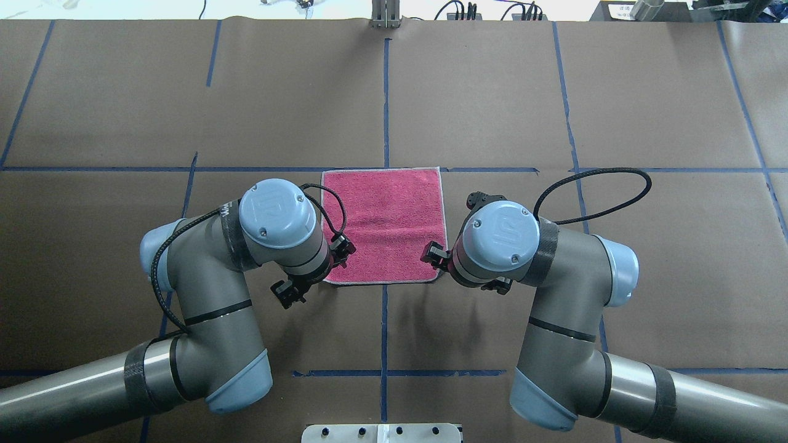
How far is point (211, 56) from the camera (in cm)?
99.2
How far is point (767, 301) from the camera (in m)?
0.809
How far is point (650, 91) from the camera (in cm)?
97.7
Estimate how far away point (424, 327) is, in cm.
78.6
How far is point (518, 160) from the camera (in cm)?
90.5
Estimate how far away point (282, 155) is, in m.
0.903
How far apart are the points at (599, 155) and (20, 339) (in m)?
1.163
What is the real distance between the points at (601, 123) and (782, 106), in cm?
41.4
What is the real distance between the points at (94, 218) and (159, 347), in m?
0.527
